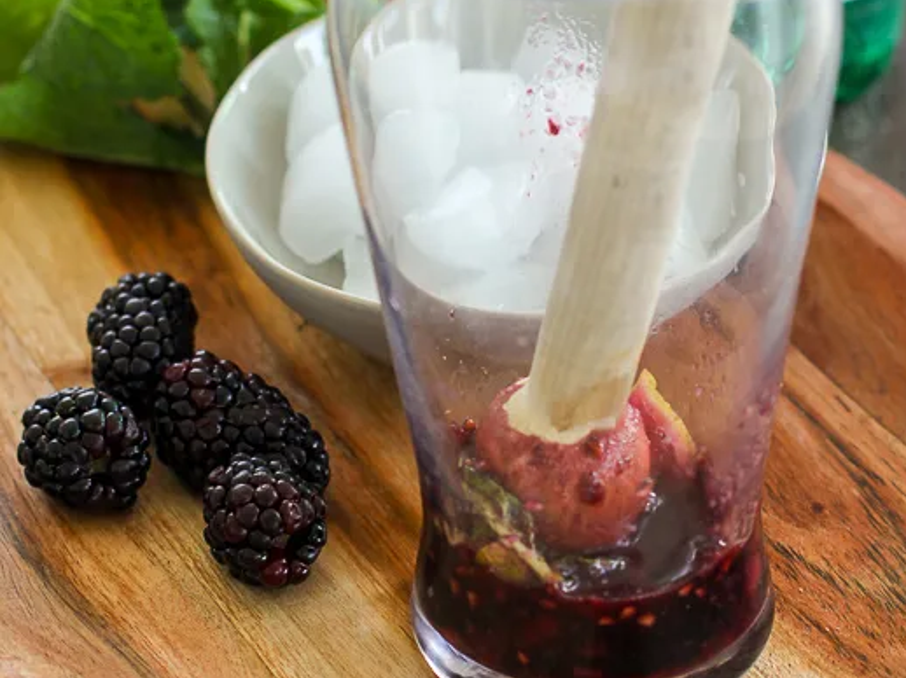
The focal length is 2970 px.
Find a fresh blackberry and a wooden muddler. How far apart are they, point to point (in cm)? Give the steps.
Fresh blackberry: pixel (229, 422), depth ≈ 60.6 cm
Wooden muddler: pixel (660, 56), depth ≈ 48.9 cm
Difference in the image plane ≈ 10.4 cm
Depth difference = 60.6 − 48.9 = 11.7 cm
Straight-line distance = √(difference in the image plane² + depth difference²) = √(10.4² + 11.7²) = 15.7 cm
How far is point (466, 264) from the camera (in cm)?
54.4
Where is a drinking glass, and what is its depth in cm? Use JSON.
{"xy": [490, 231], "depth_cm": 54.3}
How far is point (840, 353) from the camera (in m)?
0.651
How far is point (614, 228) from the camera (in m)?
0.509
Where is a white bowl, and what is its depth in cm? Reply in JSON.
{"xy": [359, 315], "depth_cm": 61.5}
